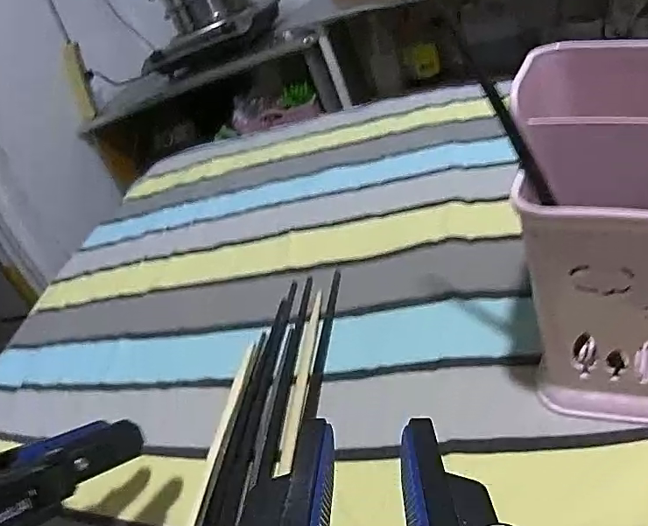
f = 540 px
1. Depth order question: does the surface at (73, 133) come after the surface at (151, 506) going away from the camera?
Yes.
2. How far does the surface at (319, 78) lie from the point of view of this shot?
Approx. 123 cm.
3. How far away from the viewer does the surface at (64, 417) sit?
Approx. 35 cm.
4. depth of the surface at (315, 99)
Approx. 130 cm.
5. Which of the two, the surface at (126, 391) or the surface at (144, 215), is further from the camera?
The surface at (144, 215).
